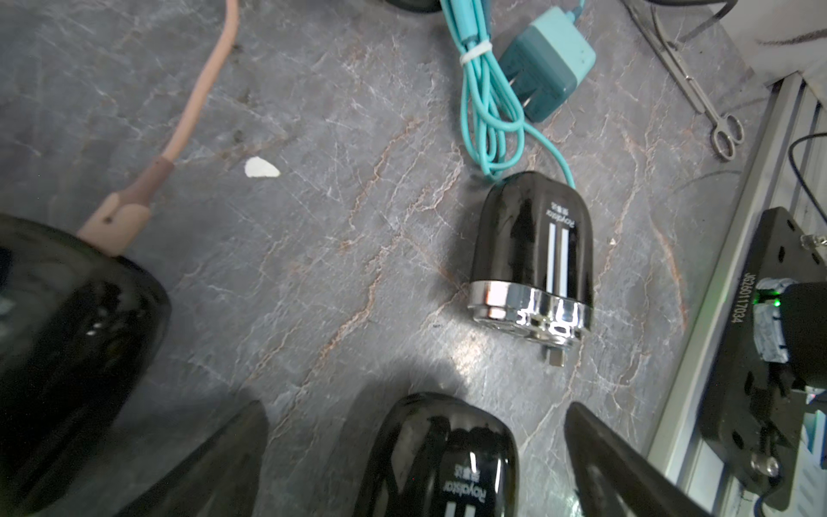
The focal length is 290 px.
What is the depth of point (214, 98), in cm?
11.6
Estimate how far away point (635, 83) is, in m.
0.218
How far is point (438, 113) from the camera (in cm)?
15.2
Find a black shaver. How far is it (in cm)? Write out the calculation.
Pixel: (530, 298)
Opposite edges: (474, 256), (592, 276)
Apparent size = sqrt((592 - 474)^2 + (276 - 256)^2) = 120 px
Real size ≈ 5.0 cm
Distance = focal length * real size / apparent size = 290 * 5.0 / 120 = 12.1 cm
